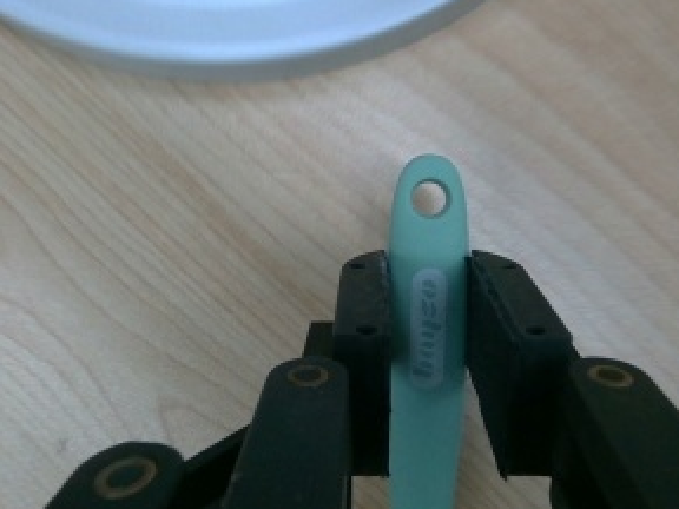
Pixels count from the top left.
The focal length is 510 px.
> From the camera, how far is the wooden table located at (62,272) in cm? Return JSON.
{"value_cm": 12.8}
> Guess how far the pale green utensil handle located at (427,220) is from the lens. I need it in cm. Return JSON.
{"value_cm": 9.5}
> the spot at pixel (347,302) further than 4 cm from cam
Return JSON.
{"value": true}
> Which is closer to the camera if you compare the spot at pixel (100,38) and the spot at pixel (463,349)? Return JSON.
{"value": "spot at pixel (463,349)"}
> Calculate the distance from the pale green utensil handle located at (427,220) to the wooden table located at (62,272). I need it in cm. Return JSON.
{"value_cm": 8.9}
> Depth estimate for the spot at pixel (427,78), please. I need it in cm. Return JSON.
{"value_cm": 12.3}
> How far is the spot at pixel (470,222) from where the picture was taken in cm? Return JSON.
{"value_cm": 12.3}
